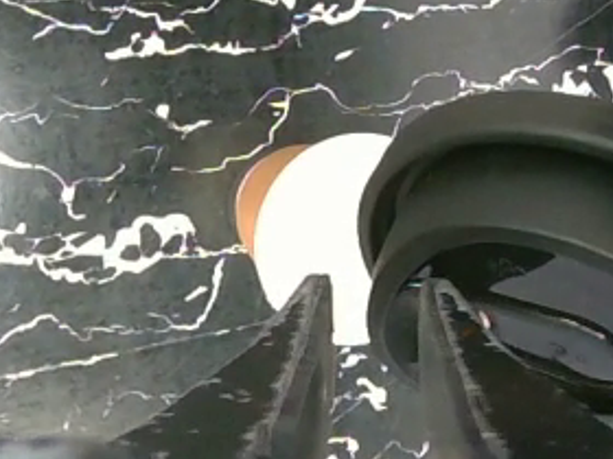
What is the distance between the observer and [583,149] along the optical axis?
12.8cm

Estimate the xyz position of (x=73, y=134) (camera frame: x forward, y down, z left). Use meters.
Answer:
(0.403, -0.044, 0.106)

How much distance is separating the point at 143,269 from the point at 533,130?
0.32 metres

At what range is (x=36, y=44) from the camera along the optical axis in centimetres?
39.1

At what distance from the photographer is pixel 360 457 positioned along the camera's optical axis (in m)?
0.48

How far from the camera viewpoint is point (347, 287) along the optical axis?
35.5 centimetres

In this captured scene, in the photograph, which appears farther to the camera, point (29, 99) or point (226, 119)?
point (226, 119)

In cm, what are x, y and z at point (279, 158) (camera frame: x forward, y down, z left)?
(41.8, -3.5, 1.3)

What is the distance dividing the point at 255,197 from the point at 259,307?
74 mm

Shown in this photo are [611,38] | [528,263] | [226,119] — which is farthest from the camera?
[611,38]

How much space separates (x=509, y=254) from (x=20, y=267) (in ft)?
1.00

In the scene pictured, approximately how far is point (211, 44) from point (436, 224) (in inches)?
11.78

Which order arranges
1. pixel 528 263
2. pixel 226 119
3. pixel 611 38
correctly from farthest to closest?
pixel 611 38 > pixel 226 119 > pixel 528 263

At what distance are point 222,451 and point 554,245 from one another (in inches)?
2.62

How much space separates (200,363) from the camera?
0.44m

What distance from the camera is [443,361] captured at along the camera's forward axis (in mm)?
119

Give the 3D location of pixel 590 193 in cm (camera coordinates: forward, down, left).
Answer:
(12.7, -0.6, -4.3)

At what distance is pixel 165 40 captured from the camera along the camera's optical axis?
1.337 ft

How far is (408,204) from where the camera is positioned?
147mm

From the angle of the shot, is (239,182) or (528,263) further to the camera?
(239,182)

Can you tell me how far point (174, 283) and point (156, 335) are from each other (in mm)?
27

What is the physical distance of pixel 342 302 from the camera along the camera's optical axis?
356 millimetres
